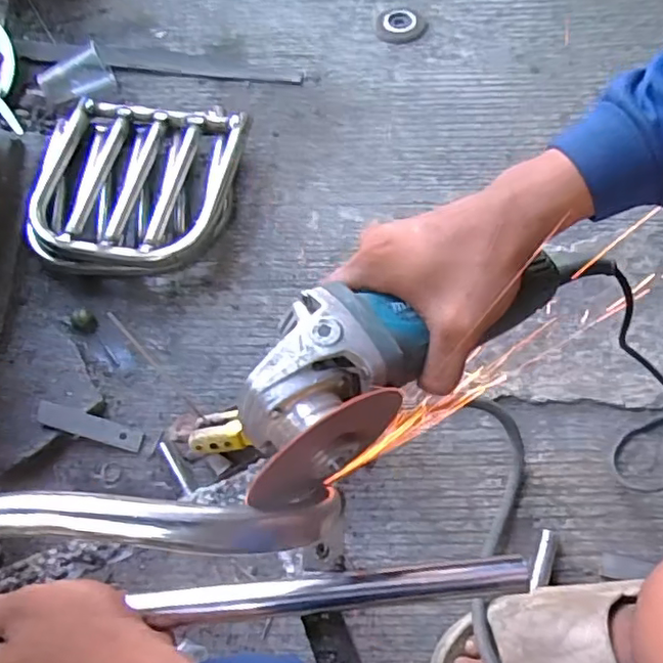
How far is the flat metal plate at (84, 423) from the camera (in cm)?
69.5
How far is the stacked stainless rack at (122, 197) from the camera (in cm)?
80.7
